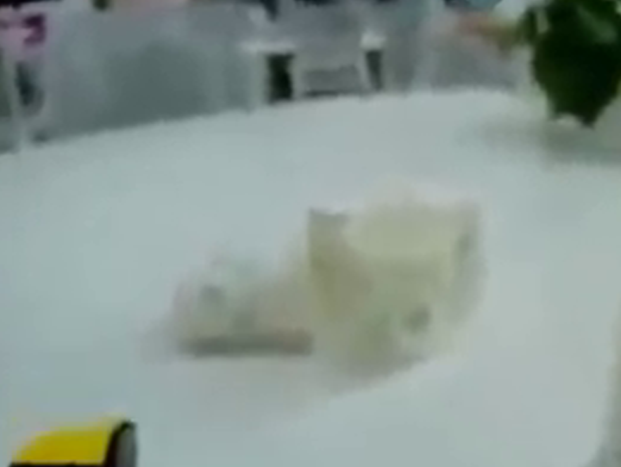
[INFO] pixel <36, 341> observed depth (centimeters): 35
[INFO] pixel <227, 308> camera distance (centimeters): 32
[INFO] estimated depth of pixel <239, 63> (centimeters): 108
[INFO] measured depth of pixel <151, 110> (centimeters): 103
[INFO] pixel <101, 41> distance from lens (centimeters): 96
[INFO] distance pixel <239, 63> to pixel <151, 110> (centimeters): 22
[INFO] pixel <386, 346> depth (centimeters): 32
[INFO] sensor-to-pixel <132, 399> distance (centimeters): 30
